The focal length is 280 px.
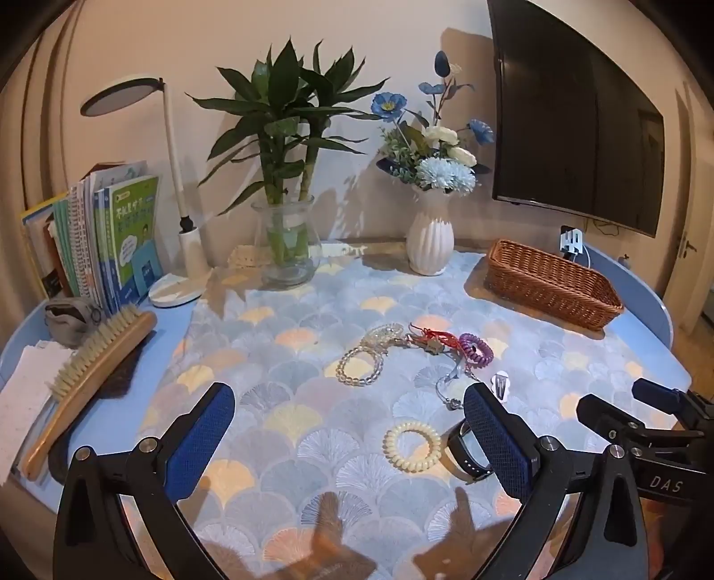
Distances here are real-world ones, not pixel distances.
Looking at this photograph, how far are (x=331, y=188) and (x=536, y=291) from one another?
0.45m

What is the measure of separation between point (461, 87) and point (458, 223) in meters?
0.33

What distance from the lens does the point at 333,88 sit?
1.019 ft

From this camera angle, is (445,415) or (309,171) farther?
(309,171)

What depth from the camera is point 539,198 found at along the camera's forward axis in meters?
0.48

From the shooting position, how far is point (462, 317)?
406 mm

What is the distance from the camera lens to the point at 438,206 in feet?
1.48

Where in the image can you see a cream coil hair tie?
(412,445)

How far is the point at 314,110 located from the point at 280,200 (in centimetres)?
16.2

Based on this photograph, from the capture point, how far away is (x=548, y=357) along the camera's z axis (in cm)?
31.6

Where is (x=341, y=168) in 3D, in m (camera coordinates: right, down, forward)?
(-0.021, -0.281, 0.519)

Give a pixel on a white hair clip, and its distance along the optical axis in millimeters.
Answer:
[501, 383], 289 millimeters

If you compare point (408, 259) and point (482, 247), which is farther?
point (482, 247)

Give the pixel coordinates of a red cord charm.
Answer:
(435, 340)

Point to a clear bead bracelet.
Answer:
[360,368]

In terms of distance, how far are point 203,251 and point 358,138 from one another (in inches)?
15.72

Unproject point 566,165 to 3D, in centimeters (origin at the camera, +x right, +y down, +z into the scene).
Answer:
(49.9, -32.5, 43.1)

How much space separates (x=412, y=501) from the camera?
18.5cm

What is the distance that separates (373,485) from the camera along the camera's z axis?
0.659 feet

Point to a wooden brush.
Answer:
(89, 379)

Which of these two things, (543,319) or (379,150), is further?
(379,150)

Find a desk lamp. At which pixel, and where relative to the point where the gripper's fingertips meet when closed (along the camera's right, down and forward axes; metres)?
[179, 285], offset (-0.357, -0.075, 0.361)

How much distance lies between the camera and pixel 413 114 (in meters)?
0.44
